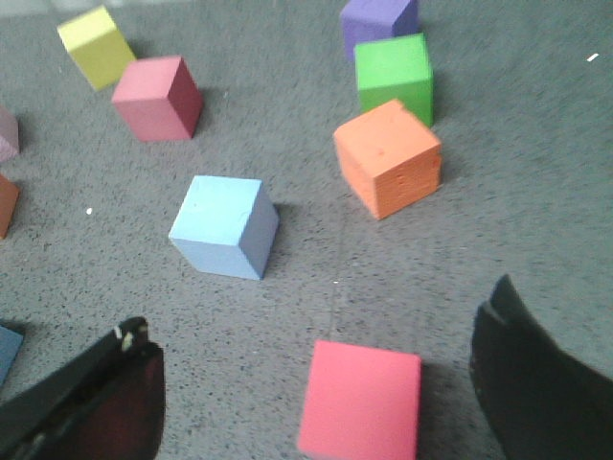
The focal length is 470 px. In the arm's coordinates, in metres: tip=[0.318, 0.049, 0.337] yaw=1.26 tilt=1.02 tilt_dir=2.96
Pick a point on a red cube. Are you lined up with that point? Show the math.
Red cube: pixel (361, 401)
Spot straight below the gripper: below the picture
Error right in the picture ≈ -0.008 m
Error up in the picture ≈ 0.033 m
Picture right, in the arm's axes = (cos(yaw), sin(yaw)) = (cos(1.26), sin(1.26)) = (0.306, 0.952)
Picture up, in the arm's axes = (-sin(yaw), cos(yaw)) = (-0.952, 0.306)
Move = error right * picture right + error up * picture up = -0.008 * (0.306, 0.952) + 0.033 * (-0.952, 0.306) = (-0.034, 0.002) m
Target = tip + move = (0.318, 0.049) + (-0.034, 0.002) = (0.284, 0.051) m
Length of the move = sqrt((-0.034)^2 + 0.002^2) = 0.034 m
Lined up (within 0.02 m)? 0.034 >= 0.02, so no
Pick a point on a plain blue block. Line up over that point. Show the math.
Plain blue block: pixel (225, 227)
Spot straight below the gripper: below the picture
Error right in the picture ≈ -0.098 m
Error up in the picture ≈ 0.163 m
Picture right, in the arm's axes = (cos(yaw), sin(yaw)) = (cos(1.26), sin(1.26)) = (0.306, 0.952)
Picture up, in the arm's axes = (-sin(yaw), cos(yaw)) = (-0.952, 0.306)
Move = error right * picture right + error up * picture up = -0.098 * (0.306, 0.952) + 0.163 * (-0.952, 0.306) = (-0.185, -0.043) m
Target = tip + move = (0.318, 0.049) + (-0.185, -0.043) = (0.133, 0.006) m
Length of the move = sqrt((-0.185)^2 + (-0.043)^2) = 0.190 m
Lined up before the move (within 0.02 m)? 0.190 >= 0.02, so no
